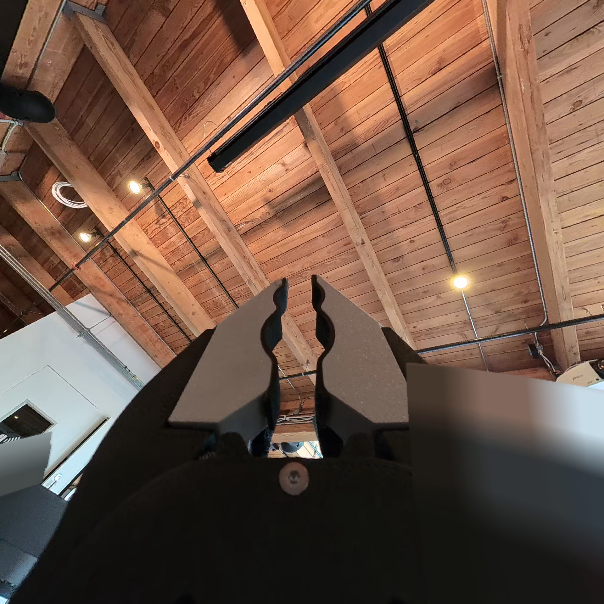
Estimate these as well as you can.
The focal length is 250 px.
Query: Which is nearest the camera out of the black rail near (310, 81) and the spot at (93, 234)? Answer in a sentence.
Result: The black rail near (310, 81) is nearer the lens.
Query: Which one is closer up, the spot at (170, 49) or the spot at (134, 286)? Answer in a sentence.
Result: The nearer one is the spot at (170, 49).
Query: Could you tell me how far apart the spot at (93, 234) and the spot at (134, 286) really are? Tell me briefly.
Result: 0.84 m or so.
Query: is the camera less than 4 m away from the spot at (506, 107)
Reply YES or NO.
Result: YES
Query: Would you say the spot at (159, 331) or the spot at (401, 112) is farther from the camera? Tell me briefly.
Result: The spot at (159, 331).
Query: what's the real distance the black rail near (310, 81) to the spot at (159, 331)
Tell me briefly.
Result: About 4.03 m, straight-line.
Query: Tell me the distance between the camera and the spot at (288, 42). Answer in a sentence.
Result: That's 1.87 m.
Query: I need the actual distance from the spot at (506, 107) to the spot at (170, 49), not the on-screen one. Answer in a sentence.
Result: They're about 2.62 m apart.
